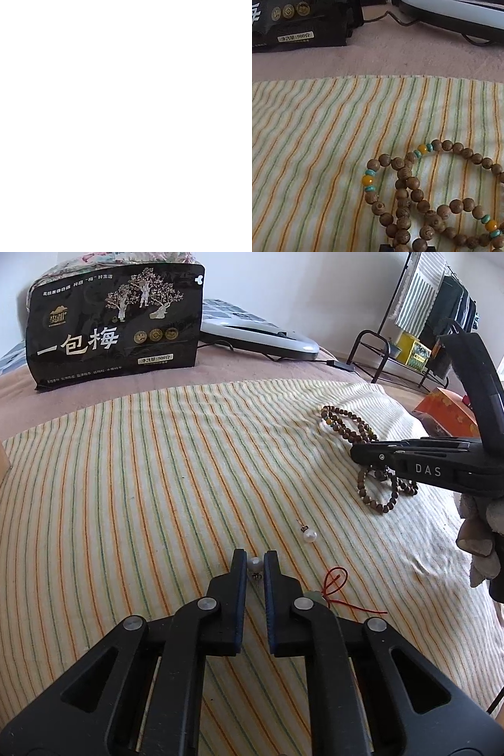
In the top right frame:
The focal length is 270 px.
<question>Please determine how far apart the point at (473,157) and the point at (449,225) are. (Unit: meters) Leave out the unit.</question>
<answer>0.046</answer>
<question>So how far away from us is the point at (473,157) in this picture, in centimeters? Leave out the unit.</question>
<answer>14.8</answer>
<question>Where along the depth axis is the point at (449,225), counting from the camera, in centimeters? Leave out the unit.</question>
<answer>12.2</answer>
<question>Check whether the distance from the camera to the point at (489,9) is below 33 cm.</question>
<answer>yes</answer>
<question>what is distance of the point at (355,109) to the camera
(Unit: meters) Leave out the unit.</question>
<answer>0.193</answer>
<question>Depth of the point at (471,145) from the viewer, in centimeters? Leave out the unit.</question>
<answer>15.7</answer>
